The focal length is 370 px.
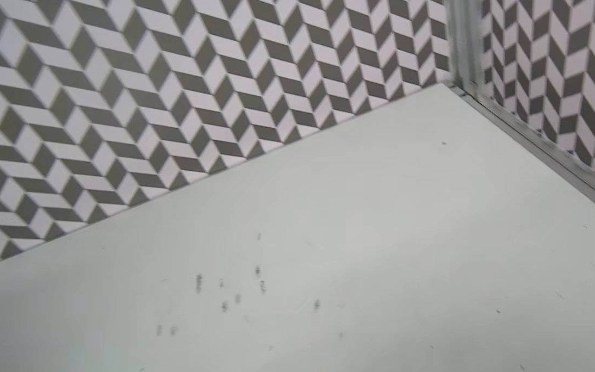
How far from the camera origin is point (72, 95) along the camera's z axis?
0.440 metres

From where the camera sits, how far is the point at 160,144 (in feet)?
1.602

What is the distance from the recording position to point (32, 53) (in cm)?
41.0

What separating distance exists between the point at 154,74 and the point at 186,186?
5.19 inches

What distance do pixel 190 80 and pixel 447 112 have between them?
0.302m

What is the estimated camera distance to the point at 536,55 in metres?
0.351

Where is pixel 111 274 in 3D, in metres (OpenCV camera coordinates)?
(-0.185, 0.086, 0.410)

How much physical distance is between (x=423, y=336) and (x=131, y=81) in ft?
1.286

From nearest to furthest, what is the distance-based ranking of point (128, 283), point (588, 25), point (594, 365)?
point (594, 365) → point (588, 25) → point (128, 283)

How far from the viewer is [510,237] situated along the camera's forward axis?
0.259 m

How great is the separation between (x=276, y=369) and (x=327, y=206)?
0.511ft

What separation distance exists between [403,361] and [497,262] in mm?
100

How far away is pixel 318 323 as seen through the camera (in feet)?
0.875

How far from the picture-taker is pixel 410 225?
304 mm

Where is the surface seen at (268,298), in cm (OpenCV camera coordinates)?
(-2.0, 8.6, 30.4)

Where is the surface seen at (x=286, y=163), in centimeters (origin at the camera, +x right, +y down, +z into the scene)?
(-0.9, -2.5, 45.1)

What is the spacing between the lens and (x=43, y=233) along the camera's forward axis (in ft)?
1.739

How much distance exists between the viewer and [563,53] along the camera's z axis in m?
0.313

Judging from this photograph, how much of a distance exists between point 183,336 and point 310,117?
0.955ft

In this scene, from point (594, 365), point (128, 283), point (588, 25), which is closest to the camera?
point (594, 365)

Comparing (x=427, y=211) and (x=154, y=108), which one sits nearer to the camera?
(x=427, y=211)

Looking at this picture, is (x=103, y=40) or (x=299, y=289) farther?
(x=103, y=40)

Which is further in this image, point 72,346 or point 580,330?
point 72,346
